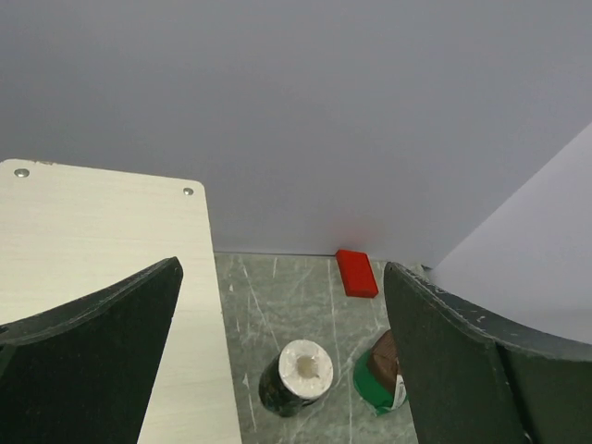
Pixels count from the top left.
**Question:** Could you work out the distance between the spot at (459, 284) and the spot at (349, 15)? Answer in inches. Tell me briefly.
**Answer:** Approximately 31.5 inches.

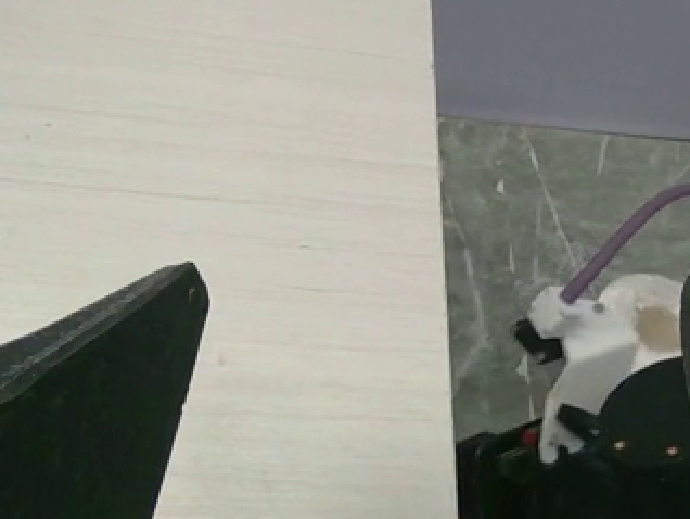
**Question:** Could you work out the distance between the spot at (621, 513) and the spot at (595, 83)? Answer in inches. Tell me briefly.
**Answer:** Approximately 24.1 inches.

